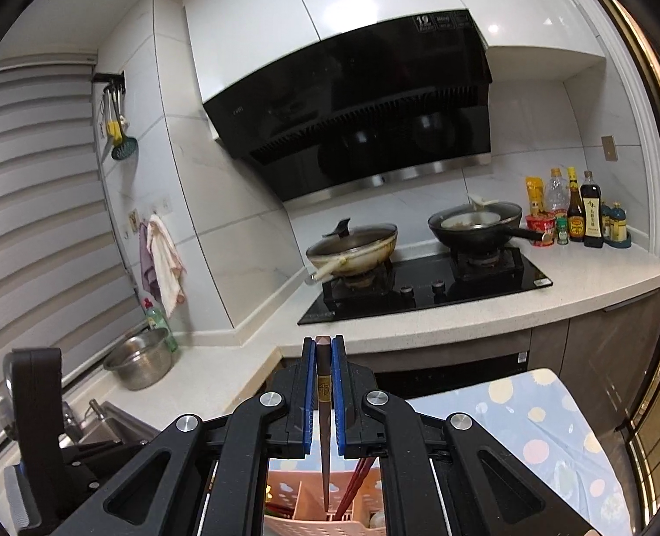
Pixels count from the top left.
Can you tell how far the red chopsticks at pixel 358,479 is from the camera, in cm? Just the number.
20.4
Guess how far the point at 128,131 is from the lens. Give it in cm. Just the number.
66.2
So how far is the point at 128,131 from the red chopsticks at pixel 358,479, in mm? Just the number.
1107
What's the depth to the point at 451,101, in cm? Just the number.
69.1
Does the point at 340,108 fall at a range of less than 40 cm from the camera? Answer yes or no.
no
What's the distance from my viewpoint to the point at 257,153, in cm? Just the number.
89.7
